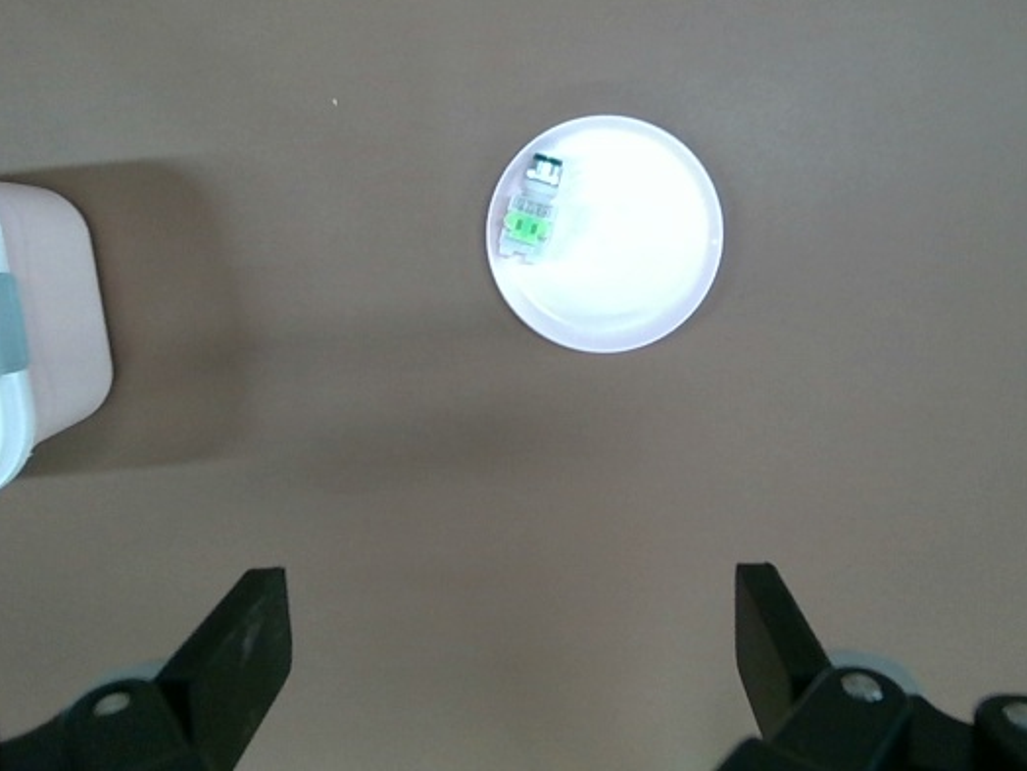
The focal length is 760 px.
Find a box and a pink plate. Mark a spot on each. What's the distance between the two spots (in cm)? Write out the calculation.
Box: pixel (0, 340), depth ~ 48.2 cm
Pink plate: pixel (647, 250), depth ~ 61.0 cm
Offset in the image plane ~ 43.4 cm
Depth offset = 61.0 - 48.2 = 12.8 cm
Total distance = sqrt(offset in the image plane**2 + depth offset**2) = sqrt(43.4**2 + 12.8**2) = 45.2 cm
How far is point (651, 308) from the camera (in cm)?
61.5
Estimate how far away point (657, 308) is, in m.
0.614
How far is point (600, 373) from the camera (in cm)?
62.6
